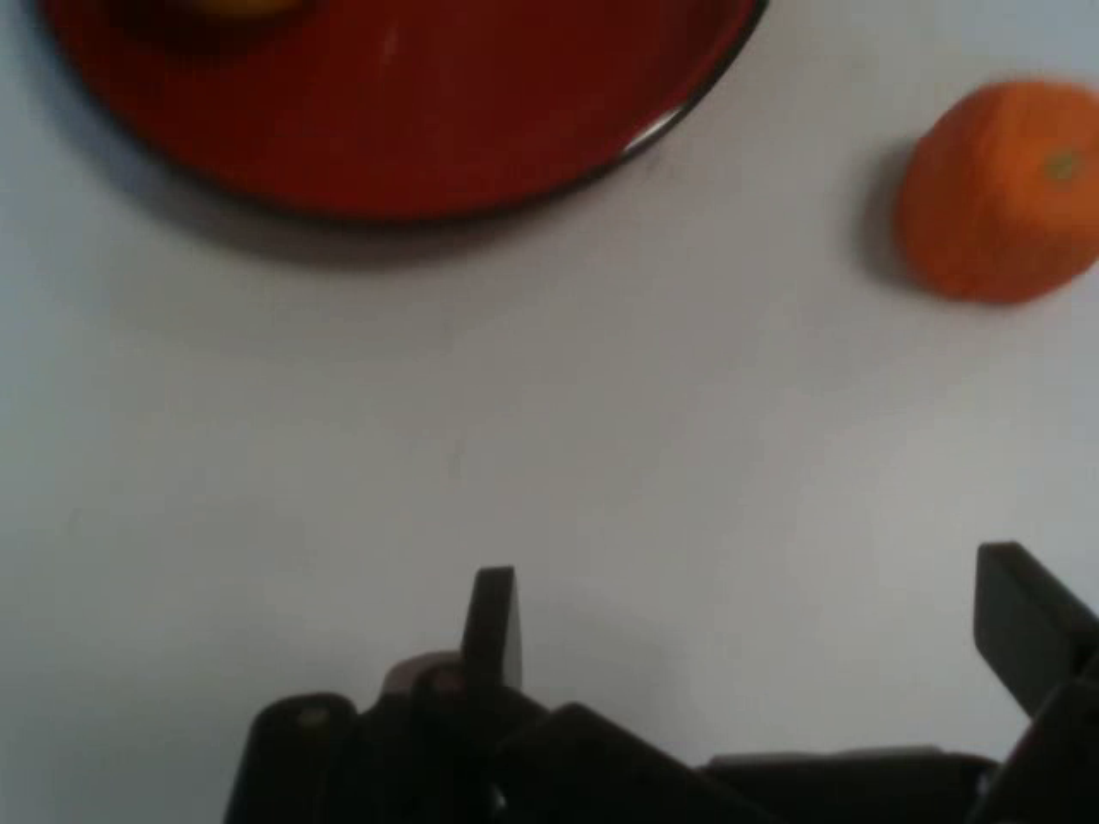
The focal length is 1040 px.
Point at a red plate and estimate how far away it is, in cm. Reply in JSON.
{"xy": [430, 102], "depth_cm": 32.4}
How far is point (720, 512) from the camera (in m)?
0.313
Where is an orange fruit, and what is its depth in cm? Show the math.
Pixel: (1001, 191)
Edge pixels: (995, 83), (995, 302)
Span in the image = 302 − 83 = 219 px
Real span ≈ 6.6 cm
Depth = focal length × real span / span in the image = 1040 × 6.6 / 219 = 31.3 cm
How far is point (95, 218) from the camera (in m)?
0.323
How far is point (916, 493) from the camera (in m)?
0.316
